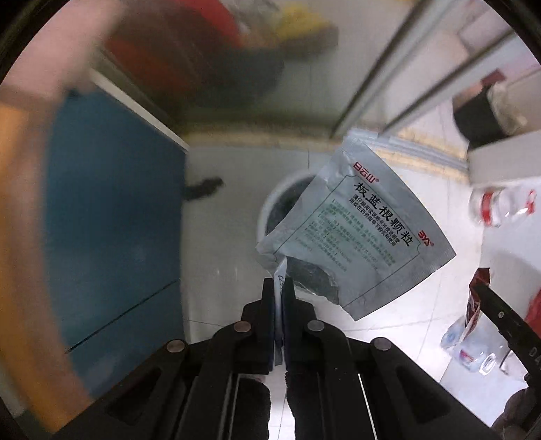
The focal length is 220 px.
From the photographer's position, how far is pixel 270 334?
74mm

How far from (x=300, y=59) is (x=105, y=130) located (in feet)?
1.084

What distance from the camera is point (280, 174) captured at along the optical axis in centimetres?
62.8

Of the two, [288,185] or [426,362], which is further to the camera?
[426,362]

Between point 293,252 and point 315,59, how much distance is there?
340 millimetres

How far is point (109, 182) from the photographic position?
0.788ft

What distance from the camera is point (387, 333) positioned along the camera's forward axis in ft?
2.075

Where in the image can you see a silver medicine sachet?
[358, 231]

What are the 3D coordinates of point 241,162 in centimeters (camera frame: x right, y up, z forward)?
(-8.7, 17.3, 63.0)

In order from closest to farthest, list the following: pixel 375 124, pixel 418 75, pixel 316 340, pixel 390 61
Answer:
pixel 316 340 < pixel 390 61 < pixel 418 75 < pixel 375 124

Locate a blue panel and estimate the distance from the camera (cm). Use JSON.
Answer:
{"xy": [110, 213], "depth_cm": 25.1}

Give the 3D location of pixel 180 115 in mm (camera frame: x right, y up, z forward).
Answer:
(-273, 317, 553)

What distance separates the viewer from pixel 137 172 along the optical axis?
313 mm

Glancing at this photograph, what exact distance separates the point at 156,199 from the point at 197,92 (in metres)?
0.272

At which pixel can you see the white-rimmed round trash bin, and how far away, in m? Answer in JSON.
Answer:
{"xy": [274, 203], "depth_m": 0.377}

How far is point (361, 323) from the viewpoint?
0.634 m

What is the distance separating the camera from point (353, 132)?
0.613 metres

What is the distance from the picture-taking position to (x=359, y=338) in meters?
0.635

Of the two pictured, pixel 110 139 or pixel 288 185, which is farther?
pixel 288 185

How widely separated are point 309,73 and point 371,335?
0.811 metres
